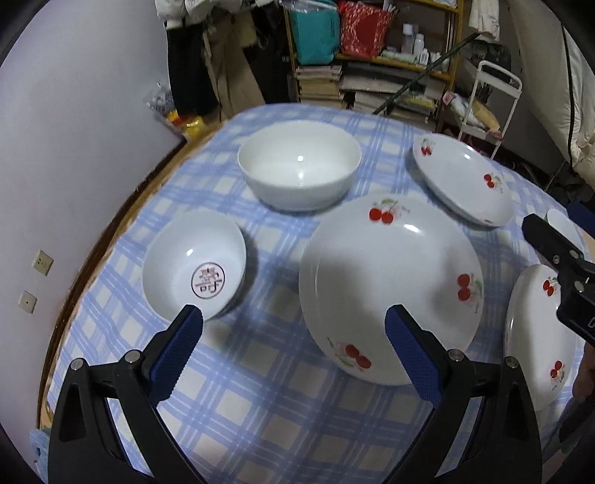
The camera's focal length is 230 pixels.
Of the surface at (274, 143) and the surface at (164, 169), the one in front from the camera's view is the surface at (274, 143).
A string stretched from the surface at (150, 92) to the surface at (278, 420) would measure 1189 mm.
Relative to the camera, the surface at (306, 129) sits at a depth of 272 mm.
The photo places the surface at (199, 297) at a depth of 219 mm.
